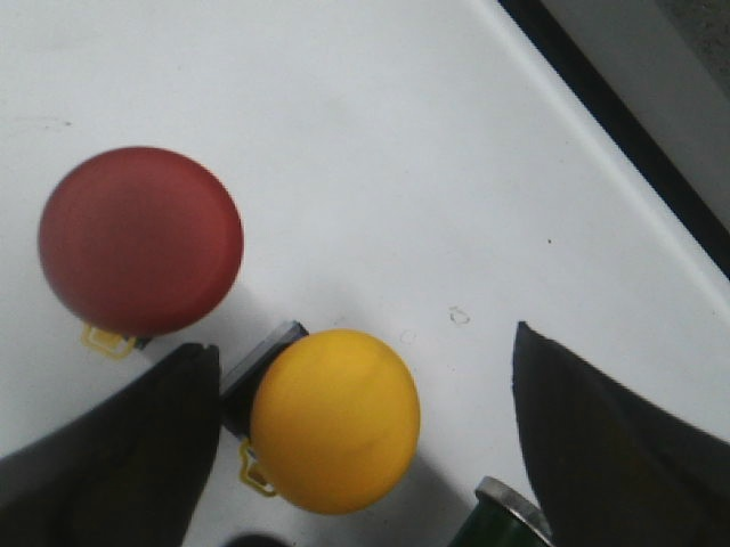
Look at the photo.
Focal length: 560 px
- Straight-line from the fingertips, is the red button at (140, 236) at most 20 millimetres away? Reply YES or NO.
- NO
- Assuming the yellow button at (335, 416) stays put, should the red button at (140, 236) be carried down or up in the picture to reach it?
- down
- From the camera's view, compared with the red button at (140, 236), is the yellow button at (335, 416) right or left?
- right
